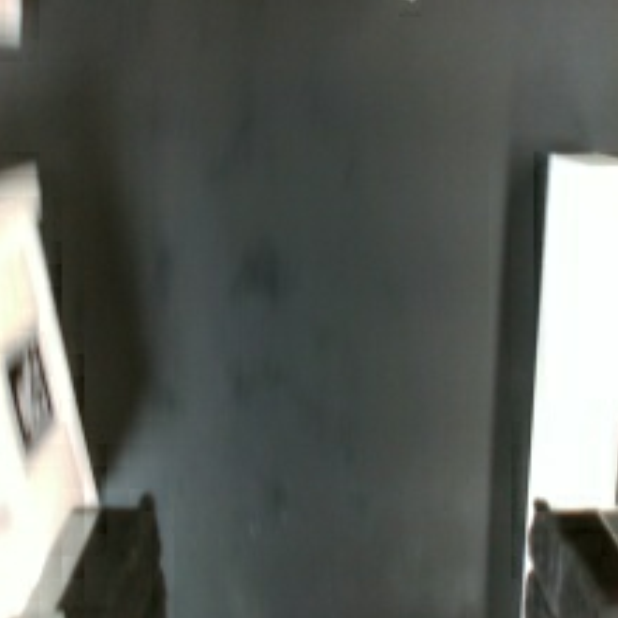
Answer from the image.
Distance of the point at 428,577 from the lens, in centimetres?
22.1
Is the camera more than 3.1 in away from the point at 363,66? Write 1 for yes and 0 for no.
1
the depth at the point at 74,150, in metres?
0.185
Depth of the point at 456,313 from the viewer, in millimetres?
201
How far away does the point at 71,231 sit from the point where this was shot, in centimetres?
19.0
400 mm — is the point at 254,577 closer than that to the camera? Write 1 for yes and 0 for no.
1
